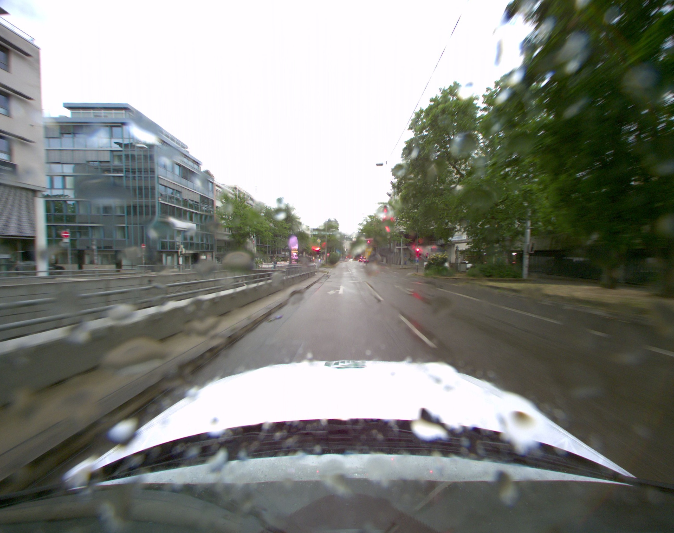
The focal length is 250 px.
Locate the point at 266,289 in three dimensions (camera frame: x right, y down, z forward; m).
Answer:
(-3.18, 1.03, 10.64)

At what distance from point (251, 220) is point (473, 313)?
1683 inches

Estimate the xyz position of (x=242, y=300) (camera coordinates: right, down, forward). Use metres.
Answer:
(-3.17, 1.11, 8.06)

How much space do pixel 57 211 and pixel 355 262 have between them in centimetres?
5061

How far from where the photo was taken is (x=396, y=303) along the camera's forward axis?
31.4 feet

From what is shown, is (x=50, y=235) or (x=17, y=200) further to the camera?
(x=50, y=235)

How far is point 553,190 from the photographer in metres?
10.4

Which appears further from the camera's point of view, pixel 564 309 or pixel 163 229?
pixel 163 229

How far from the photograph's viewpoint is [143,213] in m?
31.5

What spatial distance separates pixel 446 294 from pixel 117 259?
39.1 m

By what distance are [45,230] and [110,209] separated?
66.5 feet

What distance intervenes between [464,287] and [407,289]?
3.75 m

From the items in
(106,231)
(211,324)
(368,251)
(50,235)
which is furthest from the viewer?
(368,251)

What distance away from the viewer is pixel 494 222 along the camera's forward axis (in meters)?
24.6

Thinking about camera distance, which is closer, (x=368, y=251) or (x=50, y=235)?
(x=50, y=235)

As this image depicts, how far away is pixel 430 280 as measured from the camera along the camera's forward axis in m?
20.2

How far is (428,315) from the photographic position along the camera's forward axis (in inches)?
285

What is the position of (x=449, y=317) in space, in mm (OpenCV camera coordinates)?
(3020, 1446, 7076)

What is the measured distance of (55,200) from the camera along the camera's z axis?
31493mm

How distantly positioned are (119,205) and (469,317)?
137ft

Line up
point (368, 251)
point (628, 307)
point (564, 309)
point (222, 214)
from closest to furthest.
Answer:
1. point (628, 307)
2. point (564, 309)
3. point (222, 214)
4. point (368, 251)

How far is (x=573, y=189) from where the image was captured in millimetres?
10289

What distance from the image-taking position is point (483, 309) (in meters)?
8.41
